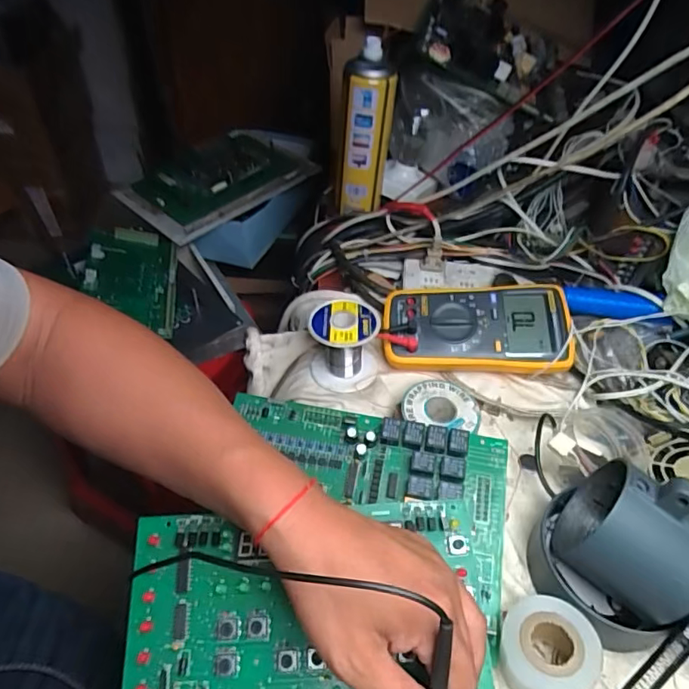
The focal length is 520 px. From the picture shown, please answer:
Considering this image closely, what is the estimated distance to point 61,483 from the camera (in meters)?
1.068

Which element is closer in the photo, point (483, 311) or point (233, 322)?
point (483, 311)

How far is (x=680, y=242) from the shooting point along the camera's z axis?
21.40 inches

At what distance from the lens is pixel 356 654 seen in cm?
25.0

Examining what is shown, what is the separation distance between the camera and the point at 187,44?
1400mm

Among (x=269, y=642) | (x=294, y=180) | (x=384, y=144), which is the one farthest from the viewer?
(x=294, y=180)

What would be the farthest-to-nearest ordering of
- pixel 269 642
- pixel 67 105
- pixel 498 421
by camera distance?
pixel 67 105, pixel 498 421, pixel 269 642

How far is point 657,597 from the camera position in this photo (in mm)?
327

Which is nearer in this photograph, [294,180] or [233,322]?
[233,322]

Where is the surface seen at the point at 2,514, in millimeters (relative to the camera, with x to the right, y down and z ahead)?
(-655, 325, 1003)

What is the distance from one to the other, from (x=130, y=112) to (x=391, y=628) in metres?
1.752

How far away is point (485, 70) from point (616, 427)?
51.7 cm

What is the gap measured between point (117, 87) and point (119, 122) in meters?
0.102

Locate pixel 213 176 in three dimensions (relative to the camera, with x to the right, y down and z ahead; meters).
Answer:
(-0.218, -0.280, 0.871)

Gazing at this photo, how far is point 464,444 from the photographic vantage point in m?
0.407

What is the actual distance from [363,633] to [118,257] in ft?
2.089

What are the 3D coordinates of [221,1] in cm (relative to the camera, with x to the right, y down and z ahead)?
(-28.1, -78.5, 119.9)

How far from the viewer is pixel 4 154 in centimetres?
134.9

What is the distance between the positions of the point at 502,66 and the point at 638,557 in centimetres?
63.2

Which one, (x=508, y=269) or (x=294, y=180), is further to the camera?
(x=294, y=180)

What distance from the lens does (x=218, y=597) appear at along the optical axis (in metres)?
0.326

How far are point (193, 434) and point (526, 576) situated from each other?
0.270 metres

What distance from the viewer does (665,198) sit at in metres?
0.583
